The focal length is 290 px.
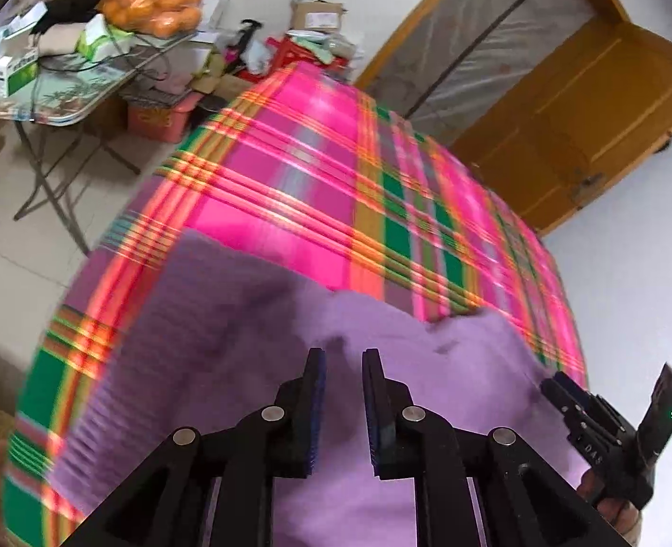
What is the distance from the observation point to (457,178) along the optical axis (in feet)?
1.458

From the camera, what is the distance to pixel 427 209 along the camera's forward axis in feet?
1.052

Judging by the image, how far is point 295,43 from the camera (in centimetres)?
88.1

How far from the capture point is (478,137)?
5.044 ft

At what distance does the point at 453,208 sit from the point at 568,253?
3.714ft

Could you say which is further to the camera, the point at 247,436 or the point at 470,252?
the point at 470,252

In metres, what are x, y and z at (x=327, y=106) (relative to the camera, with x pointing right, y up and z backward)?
(-0.012, 0.215, -0.334)

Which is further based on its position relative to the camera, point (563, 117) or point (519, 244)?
point (563, 117)

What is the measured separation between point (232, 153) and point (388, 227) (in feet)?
0.494

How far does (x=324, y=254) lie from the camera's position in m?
0.206

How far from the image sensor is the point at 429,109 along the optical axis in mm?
1596

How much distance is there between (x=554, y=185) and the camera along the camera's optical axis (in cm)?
94.4

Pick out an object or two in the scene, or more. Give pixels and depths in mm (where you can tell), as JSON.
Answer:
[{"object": "purple garment", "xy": [235, 334]}, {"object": "red crate", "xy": [282, 50], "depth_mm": 917}, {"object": "folding table", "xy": [59, 115]}, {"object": "wooden door", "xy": [586, 111]}]

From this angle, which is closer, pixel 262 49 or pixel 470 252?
pixel 470 252

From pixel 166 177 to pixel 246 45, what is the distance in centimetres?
134.1

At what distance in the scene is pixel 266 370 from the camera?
0.114 metres

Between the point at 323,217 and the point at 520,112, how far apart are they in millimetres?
1699

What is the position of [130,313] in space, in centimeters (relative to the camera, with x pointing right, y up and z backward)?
(-10.4, -1.9, -12.0)
